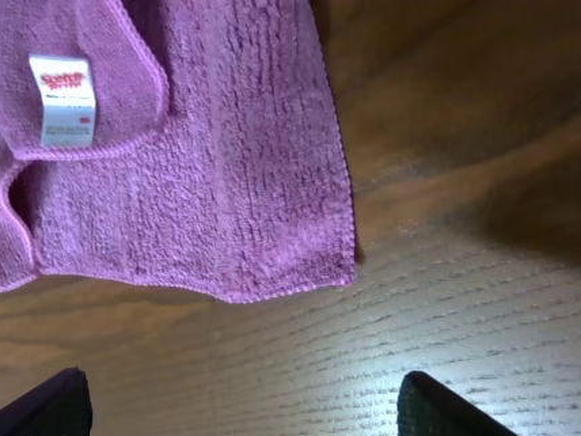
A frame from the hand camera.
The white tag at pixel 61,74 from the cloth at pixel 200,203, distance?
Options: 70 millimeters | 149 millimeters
70 millimeters
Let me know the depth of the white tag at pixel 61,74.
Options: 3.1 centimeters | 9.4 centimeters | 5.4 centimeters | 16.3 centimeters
16.3 centimeters
